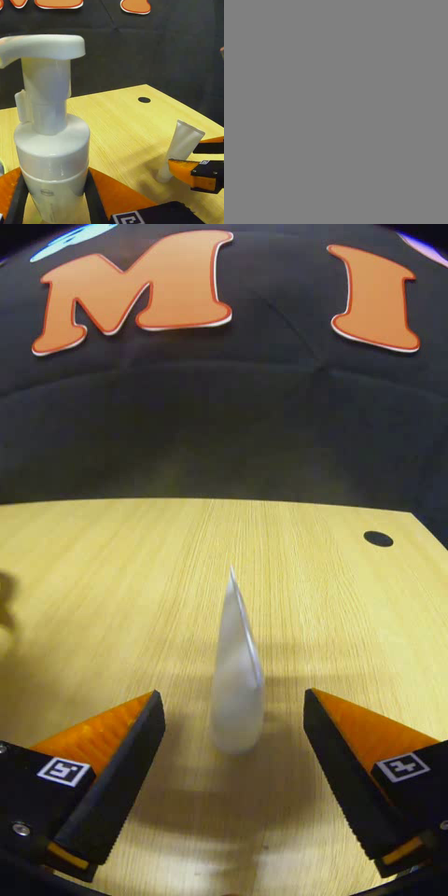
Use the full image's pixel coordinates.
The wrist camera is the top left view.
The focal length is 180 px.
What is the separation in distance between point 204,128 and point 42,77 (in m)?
0.67

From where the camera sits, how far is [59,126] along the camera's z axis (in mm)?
92

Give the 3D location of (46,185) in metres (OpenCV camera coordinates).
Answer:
(-0.038, 0.056, 0.098)

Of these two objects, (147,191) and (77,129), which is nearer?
(77,129)

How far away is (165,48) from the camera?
32.35 inches

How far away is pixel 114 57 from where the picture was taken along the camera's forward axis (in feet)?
2.26

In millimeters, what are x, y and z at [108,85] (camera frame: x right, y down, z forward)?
(-16, -132, 768)

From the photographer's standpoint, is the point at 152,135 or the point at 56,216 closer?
the point at 56,216

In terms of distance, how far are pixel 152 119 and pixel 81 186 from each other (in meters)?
0.55

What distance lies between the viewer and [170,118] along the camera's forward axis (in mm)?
650

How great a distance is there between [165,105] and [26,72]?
0.73 m

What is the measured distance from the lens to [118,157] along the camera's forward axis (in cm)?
45.0

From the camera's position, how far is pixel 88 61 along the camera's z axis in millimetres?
635

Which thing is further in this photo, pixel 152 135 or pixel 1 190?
pixel 152 135

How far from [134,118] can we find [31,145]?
559 mm

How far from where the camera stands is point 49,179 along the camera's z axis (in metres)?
0.10

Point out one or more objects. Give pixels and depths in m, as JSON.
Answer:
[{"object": "white plastic pump bottle", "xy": [49, 138], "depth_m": 0.091}]

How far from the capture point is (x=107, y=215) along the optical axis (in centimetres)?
8.3
